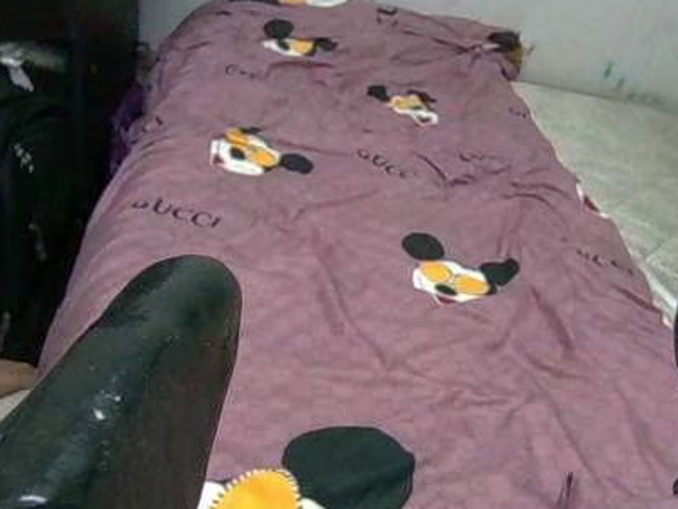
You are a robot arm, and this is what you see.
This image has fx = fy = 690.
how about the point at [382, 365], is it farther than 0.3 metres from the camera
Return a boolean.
True
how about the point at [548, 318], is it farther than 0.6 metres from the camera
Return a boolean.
True
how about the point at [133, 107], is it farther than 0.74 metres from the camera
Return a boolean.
True
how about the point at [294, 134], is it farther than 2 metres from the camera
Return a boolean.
False
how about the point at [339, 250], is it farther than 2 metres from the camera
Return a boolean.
False
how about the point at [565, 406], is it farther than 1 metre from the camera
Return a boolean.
False
